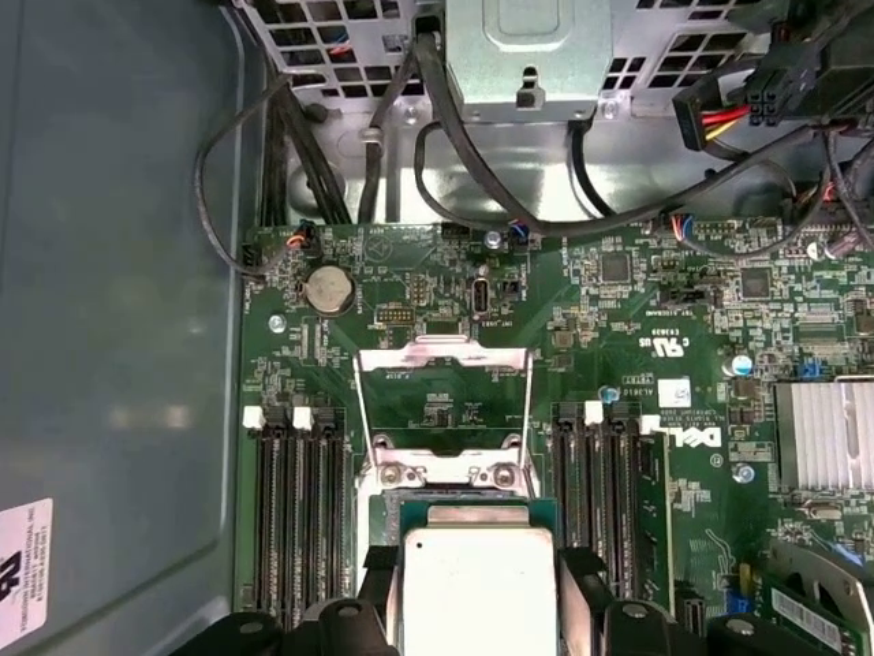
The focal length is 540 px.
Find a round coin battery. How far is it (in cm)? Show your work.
Location: (325, 287)
Opposite edges: (310, 269), (347, 306)
Apparent size = √((347 - 310)² + (306 - 269)²) = 52 px
Physical size ≈ 2.3 cm
Distance from the camera = focal length × physical size / apparent size = 540 × 2.3 / 52 = 23.9 cm
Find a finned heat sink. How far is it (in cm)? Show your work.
Location: (822, 438)
Opposite edges: (824, 383), (824, 489)
Apparent size = 489 - 383 = 106 px
Physical size ≈ 4.1 cm
Distance from the camera = focal length × physical size / apparent size = 540 × 4.1 / 106 = 20.9 cm
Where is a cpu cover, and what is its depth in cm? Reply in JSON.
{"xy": [444, 350], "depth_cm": 22.7}
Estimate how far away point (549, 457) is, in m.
0.223
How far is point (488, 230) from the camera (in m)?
0.235
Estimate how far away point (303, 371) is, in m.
0.234
